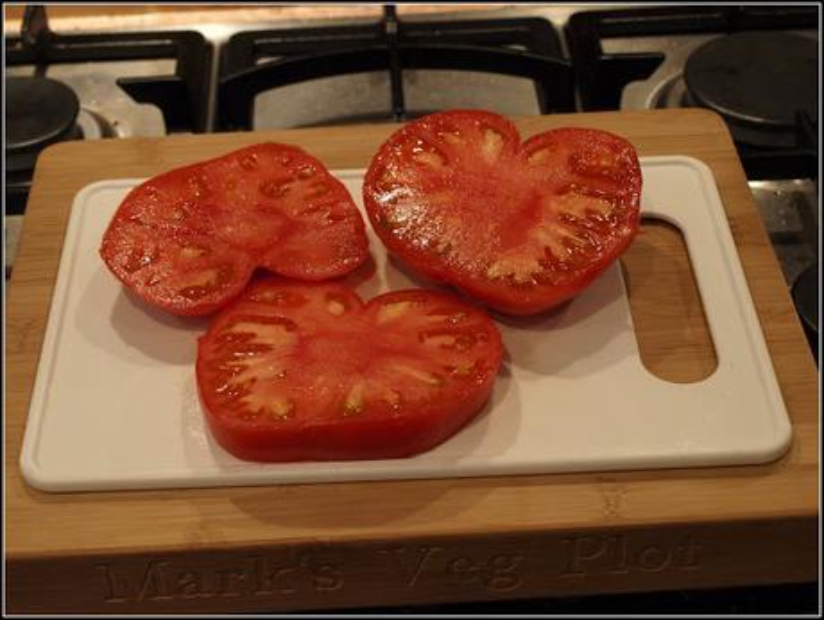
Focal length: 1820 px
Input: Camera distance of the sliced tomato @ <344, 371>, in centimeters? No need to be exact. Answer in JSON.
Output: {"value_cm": 70}
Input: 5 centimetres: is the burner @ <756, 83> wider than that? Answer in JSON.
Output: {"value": true}
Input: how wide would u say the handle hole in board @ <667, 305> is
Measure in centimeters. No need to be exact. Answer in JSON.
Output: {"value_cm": 3}
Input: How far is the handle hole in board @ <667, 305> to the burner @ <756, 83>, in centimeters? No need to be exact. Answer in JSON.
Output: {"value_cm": 19}
